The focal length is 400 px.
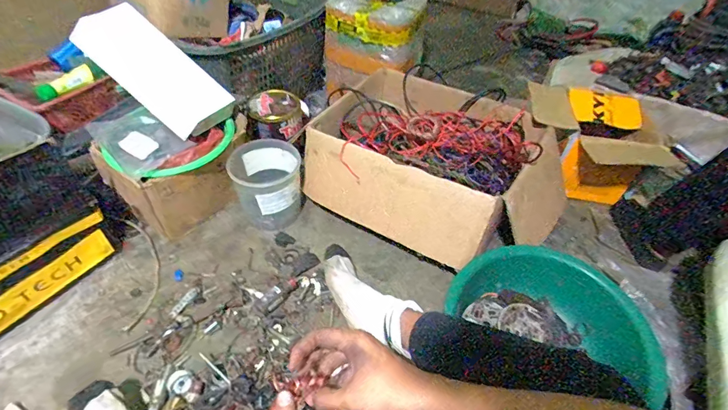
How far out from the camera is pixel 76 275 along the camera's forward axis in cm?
85.6

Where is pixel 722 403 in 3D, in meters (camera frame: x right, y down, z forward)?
(0.589, 0.327, 0.652)

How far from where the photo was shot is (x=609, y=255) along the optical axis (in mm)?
960

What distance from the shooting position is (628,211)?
1068mm

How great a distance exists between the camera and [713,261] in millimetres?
748

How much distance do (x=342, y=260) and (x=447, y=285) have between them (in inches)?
9.28

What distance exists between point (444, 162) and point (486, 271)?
256 millimetres

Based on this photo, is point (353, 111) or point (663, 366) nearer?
point (663, 366)

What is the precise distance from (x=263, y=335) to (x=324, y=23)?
91.3 centimetres

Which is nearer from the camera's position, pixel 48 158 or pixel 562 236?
pixel 48 158

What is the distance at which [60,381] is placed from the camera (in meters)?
0.730

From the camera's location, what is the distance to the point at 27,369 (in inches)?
29.05

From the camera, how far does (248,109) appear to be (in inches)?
43.78

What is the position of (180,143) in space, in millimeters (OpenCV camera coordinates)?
(-403, -134, 868)

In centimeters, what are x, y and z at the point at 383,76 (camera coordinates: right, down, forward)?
(5.4, -36.7, 112.7)

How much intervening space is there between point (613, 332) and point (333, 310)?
1.766ft

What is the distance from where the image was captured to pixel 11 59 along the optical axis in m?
0.910

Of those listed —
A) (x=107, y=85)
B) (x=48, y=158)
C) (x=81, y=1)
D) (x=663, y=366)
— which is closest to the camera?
(x=663, y=366)

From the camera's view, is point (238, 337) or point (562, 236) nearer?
point (238, 337)

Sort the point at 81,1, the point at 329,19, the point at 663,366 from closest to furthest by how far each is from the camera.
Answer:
1. the point at 663,366
2. the point at 81,1
3. the point at 329,19

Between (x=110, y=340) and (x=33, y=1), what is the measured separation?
2.621 ft

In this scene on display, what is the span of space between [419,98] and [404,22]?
220 millimetres

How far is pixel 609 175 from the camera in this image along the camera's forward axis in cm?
95.4
